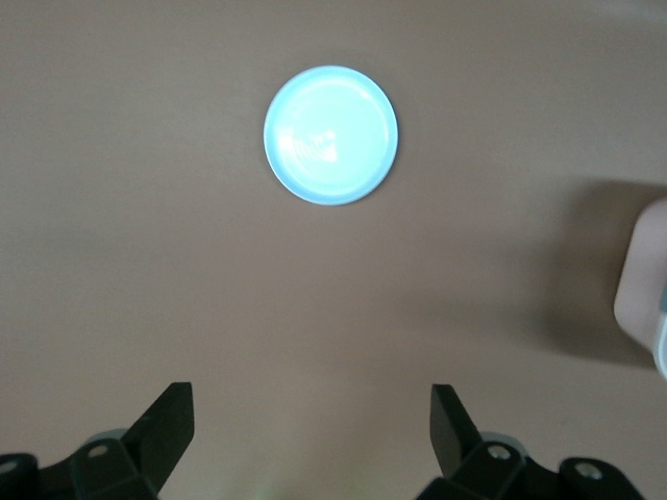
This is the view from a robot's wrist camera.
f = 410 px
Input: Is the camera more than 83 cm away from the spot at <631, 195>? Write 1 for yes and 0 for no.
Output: 0
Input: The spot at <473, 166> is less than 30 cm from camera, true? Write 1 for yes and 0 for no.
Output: 0
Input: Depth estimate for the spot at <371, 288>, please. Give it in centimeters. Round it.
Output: About 61 cm from the camera.
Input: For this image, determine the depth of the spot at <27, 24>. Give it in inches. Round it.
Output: Estimated at 23 in.
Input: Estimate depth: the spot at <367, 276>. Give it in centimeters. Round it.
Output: Around 60 cm.
